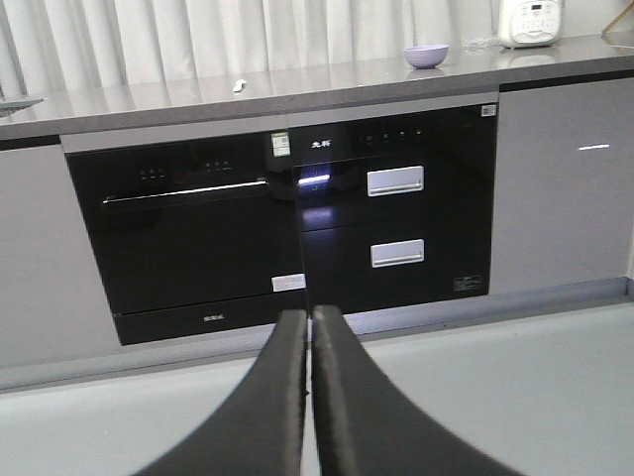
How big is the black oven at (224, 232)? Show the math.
Actual size ≈ 56.6 cm
Opposite edges: (93, 249), (296, 224)
Apparent size = √((296 - 93)² + (249 - 224)²) = 205 px
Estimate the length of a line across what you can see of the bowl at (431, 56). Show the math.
Actual size ≈ 11.5 cm
Opposite edges: (405, 56), (446, 56)
Apparent size = 446 - 405 = 41 px
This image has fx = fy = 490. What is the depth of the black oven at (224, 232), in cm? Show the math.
Distance = focal length × actual size / apparent size = 490 × 56.6 / 205 = 135.3 cm
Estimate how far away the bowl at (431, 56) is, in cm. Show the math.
Distance = focal length × actual size / apparent size = 490 × 11.5 / 41 = 137.4 cm
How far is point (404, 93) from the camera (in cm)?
130.2
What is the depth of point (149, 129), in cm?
127.5
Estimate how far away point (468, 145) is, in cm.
139.5
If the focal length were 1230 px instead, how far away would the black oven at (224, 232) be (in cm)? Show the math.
Distance = focal length × actual size / apparent size = 1230 × 56.6 / 205 = 339.6 cm
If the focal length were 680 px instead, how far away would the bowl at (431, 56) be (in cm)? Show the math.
Distance = focal length × actual size / apparent size = 680 × 11.5 / 41 = 190.7 cm
